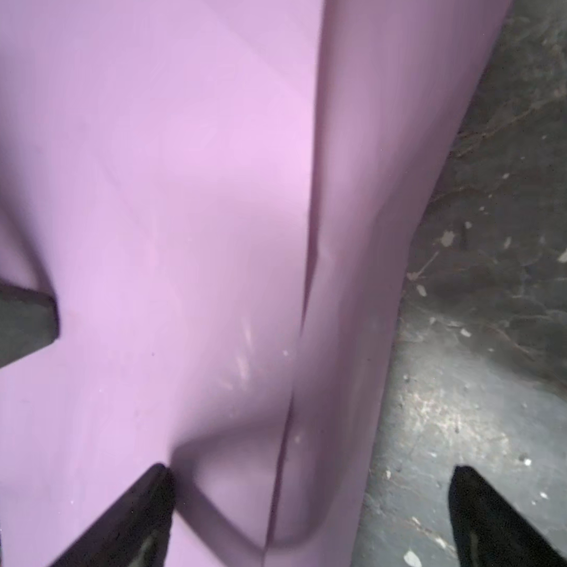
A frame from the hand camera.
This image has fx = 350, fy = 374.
Which way and how far, horizontally and vertically, to line the fingers up with the lilac paper at (210, 185)? Give it in millimetres. Reply in plain English.
Jog 18 millimeters left and 73 millimeters up.
